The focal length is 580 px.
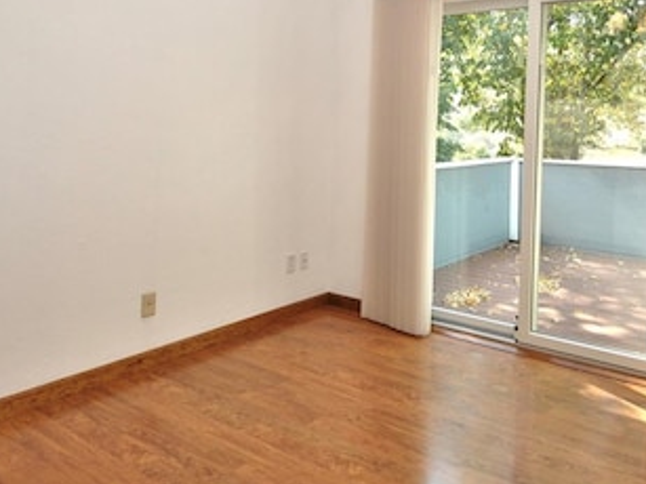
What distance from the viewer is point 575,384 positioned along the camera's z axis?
9.65 feet

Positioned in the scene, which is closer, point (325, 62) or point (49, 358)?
point (49, 358)

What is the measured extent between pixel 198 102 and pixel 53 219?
0.96 m

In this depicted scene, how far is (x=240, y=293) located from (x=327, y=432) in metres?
1.36

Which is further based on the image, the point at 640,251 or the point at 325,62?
the point at 325,62

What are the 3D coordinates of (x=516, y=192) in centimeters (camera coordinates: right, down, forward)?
(121, -31, 344)

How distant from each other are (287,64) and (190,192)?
1060mm

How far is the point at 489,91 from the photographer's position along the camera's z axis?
3417 millimetres

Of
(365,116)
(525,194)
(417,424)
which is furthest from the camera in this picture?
(365,116)

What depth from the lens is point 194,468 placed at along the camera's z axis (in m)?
2.46

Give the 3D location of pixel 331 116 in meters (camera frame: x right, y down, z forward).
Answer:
(0.08, -0.90, 4.07)

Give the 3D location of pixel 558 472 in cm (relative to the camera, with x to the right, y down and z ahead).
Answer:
(92, 87, 225)

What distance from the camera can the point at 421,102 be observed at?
11.2 feet

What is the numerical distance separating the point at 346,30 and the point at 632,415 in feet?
9.55

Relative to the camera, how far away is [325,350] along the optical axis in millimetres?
3533

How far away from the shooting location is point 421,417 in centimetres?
272

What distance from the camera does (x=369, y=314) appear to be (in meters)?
3.94

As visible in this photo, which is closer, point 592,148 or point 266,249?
point 592,148

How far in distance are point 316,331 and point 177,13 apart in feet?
6.77

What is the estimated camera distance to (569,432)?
2508 mm

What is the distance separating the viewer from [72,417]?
2.89 meters

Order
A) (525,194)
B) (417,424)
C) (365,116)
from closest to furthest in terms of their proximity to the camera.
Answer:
(417,424)
(525,194)
(365,116)

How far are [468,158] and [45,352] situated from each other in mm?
2503
